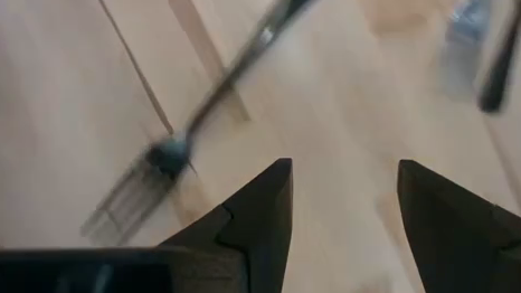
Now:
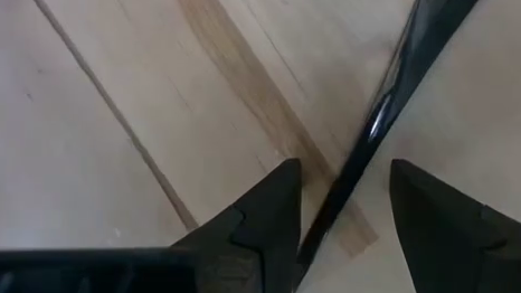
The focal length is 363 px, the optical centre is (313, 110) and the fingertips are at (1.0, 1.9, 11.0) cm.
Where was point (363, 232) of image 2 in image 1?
[242, 111]
